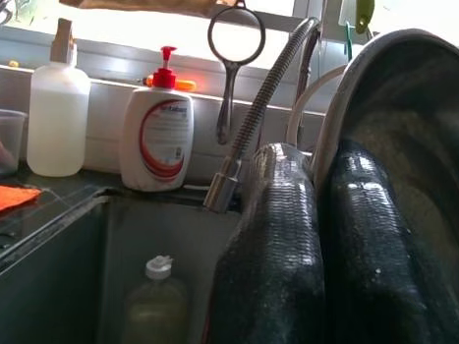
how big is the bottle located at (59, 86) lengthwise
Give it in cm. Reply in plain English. About 20.2 centimetres.
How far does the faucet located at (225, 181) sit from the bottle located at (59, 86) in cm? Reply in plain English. Looks like 29.3 centimetres.
